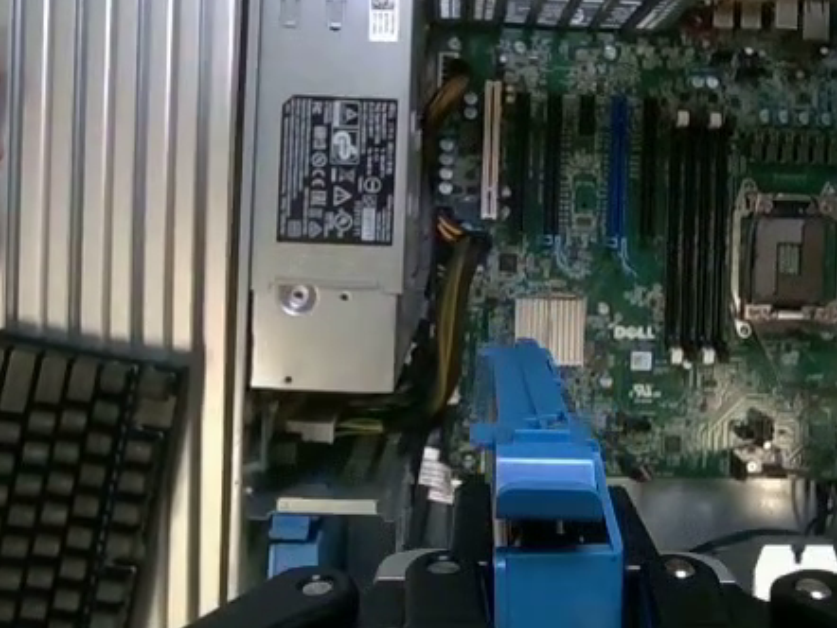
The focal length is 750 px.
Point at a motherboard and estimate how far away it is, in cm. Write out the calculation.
Location: (694, 197)
Edge pixels: (680, 31), (686, 476)
Span in the image = sqrt((686 - 680)^2 + (476 - 31)^2) = 445 px
Actual span: about 28.9 cm
Distance from the camera = focal length * actual span / span in the image = 750 * 28.9 / 445 = 48.7 cm
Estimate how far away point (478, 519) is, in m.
0.118
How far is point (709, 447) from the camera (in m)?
0.481
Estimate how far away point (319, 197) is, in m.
0.325
